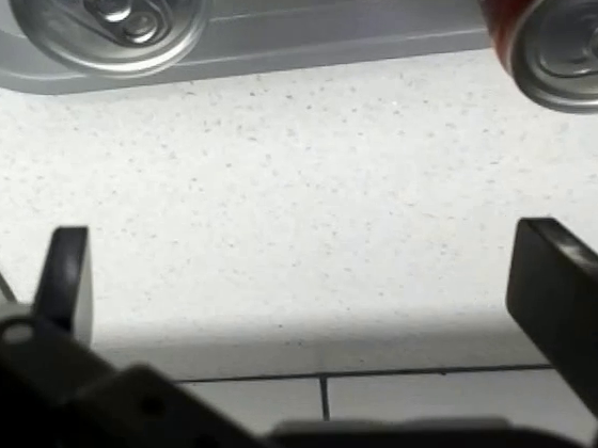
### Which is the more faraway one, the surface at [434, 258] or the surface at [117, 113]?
Looks like the surface at [434, 258].

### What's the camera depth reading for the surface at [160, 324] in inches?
The surface at [160, 324] sits about 20.6 inches away.

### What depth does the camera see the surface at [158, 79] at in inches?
About 13.3 inches from the camera.

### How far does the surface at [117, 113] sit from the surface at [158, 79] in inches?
1.7 inches or so.

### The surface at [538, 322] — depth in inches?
6.3 inches, roughly.

